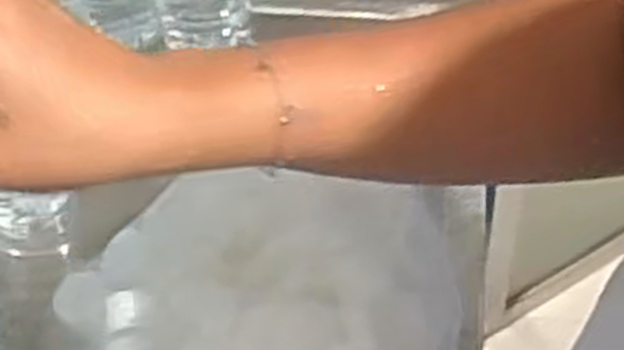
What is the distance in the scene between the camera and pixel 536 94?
0.443m

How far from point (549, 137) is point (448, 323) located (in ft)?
0.353

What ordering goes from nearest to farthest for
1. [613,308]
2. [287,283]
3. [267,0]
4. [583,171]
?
[613,308] < [583,171] < [287,283] < [267,0]

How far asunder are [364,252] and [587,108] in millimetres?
126

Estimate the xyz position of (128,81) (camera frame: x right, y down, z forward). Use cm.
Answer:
(-6.4, -3.3, 37.6)

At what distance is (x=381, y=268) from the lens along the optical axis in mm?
504

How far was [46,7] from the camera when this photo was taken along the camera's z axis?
1.201 ft

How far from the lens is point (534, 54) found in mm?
435

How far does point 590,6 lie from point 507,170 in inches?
2.98

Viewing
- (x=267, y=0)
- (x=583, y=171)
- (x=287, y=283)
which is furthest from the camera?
(x=267, y=0)

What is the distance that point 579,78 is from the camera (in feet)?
1.456

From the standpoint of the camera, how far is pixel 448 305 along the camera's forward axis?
507mm

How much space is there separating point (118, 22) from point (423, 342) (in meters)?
0.342

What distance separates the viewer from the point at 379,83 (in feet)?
1.352

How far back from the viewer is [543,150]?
45.6 centimetres

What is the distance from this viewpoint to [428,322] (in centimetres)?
50.3

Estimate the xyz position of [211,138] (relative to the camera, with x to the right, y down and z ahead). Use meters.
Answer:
(-0.037, -0.013, 0.393)

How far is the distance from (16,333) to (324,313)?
0.195 metres

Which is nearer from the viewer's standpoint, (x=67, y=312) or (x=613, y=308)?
(x=613, y=308)

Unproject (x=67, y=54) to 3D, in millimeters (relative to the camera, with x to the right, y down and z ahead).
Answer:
(-83, -41, 364)

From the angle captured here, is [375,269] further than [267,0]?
No

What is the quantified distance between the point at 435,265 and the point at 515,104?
0.101 meters
